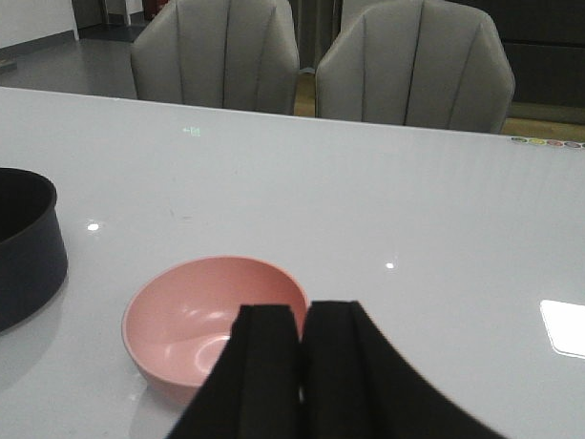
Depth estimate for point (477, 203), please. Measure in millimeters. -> 611
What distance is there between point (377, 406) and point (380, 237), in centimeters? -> 46.9
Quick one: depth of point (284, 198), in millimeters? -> 617
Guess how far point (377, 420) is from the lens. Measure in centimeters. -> 7.7
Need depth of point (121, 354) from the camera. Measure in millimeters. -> 386
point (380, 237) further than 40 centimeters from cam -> yes
